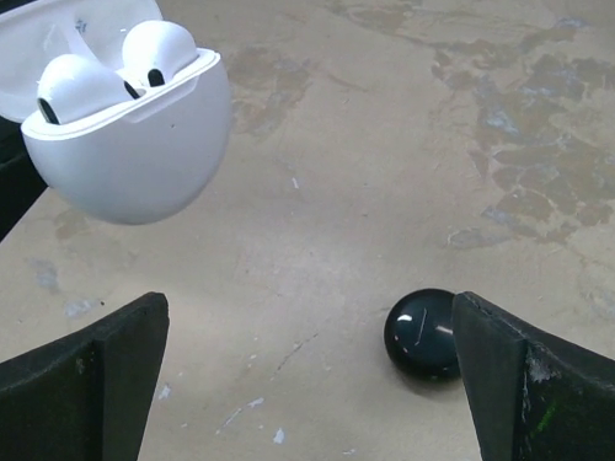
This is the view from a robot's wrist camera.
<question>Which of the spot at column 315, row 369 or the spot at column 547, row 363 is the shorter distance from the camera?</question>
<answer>spot at column 547, row 363</answer>
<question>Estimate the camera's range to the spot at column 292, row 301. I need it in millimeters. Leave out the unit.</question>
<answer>281</answer>
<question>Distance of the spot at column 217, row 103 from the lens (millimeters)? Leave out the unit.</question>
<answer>119</answer>
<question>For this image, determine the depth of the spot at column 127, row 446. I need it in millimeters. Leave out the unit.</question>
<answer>116</answer>
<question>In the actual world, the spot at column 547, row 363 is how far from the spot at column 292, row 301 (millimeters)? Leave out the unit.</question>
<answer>200</answer>
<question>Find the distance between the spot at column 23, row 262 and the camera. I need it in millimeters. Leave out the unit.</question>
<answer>333</answer>
